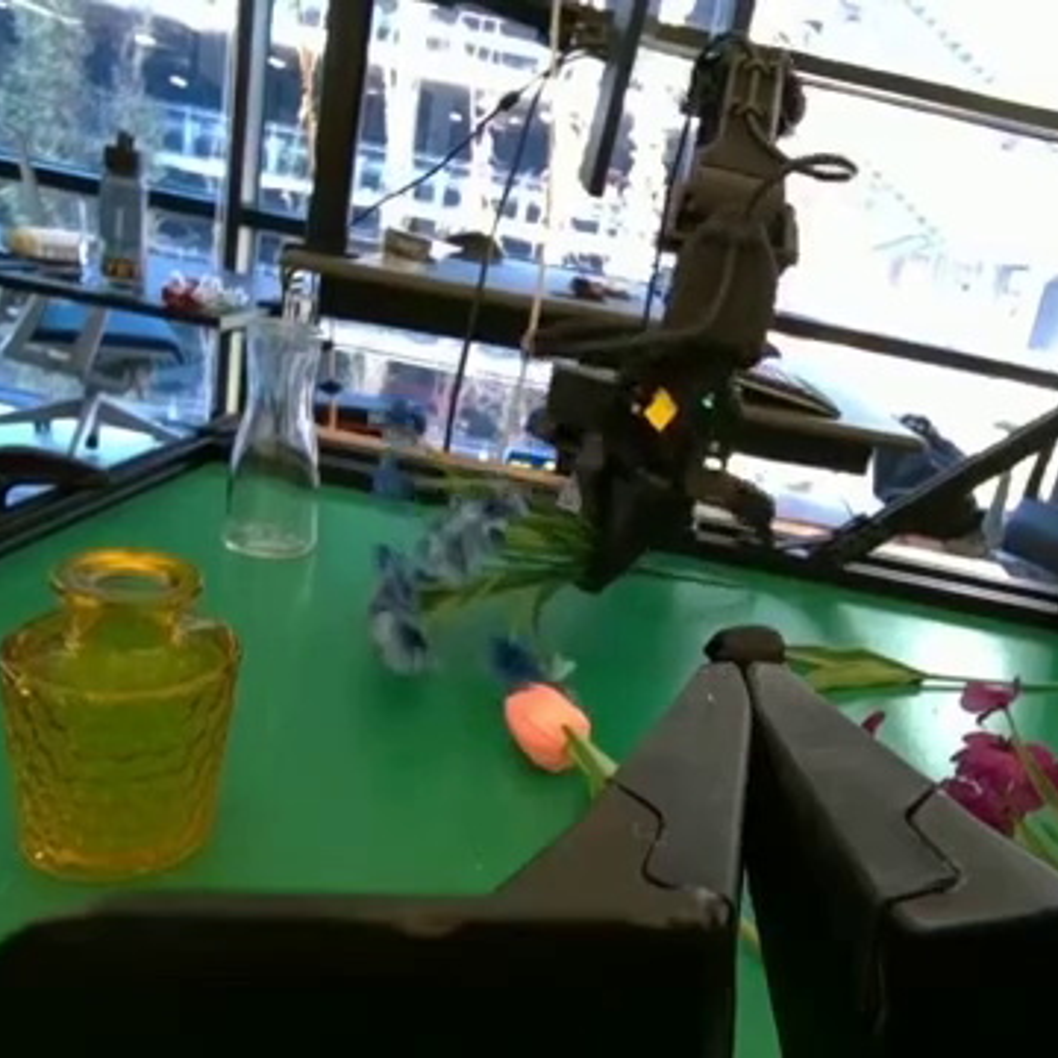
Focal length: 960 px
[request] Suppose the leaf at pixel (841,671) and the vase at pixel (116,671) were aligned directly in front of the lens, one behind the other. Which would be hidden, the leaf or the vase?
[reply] the leaf
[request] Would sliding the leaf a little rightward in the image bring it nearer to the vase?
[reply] no
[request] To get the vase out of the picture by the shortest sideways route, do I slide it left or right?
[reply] left
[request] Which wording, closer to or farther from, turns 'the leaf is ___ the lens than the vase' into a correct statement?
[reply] farther from
